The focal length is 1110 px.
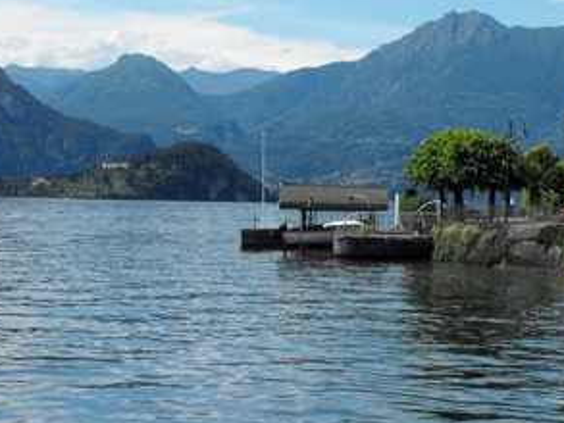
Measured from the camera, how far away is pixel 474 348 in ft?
90.8

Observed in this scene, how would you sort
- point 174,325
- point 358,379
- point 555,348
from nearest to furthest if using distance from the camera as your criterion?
point 358,379 → point 555,348 → point 174,325

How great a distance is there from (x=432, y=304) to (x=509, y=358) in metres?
13.3

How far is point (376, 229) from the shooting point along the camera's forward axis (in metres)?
72.7

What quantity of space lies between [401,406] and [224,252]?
5970cm

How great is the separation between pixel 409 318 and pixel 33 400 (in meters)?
17.1

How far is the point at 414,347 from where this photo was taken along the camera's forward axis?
28007 millimetres

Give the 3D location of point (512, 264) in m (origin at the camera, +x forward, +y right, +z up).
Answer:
(59.89, 12.56, -2.87)

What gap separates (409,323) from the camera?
109 feet

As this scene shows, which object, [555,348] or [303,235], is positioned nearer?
[555,348]

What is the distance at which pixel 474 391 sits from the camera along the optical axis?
70.7 ft

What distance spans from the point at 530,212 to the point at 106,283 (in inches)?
1122

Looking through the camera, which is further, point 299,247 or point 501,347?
point 299,247

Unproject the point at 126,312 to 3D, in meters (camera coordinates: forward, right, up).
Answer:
(36.65, -5.12, -3.32)

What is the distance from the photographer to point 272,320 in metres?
34.6

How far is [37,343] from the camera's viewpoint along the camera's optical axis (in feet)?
92.6

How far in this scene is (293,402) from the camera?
65.9ft

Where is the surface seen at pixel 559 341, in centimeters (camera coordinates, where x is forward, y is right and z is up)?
(2916, 733, -343)

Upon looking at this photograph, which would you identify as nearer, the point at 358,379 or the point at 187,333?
the point at 358,379

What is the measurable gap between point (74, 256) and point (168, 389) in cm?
4981

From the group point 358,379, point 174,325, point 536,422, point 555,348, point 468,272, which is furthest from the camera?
point 468,272

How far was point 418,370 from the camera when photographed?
24156 mm

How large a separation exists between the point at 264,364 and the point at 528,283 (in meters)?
26.4
